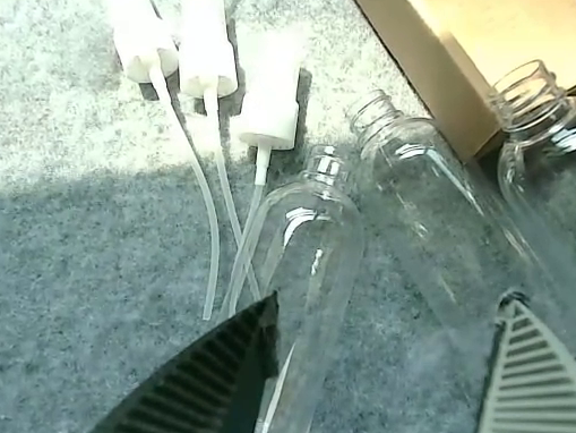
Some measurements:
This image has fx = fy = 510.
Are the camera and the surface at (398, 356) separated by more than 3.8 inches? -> yep
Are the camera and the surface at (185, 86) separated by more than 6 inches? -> yep
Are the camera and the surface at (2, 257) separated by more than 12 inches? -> nope
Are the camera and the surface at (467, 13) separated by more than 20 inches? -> nope
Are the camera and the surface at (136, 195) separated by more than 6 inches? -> yep
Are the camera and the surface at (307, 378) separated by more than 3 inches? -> yep
